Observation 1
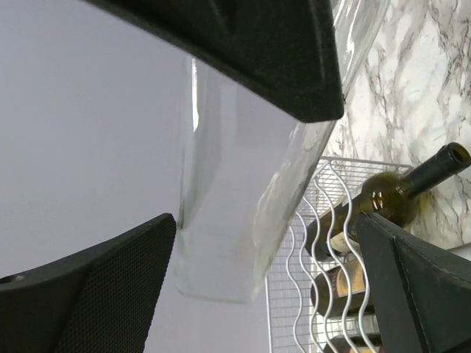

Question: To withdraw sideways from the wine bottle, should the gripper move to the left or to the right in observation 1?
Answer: left

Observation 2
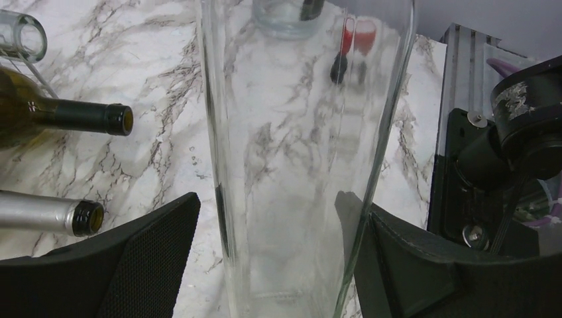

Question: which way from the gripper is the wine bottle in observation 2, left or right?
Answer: left

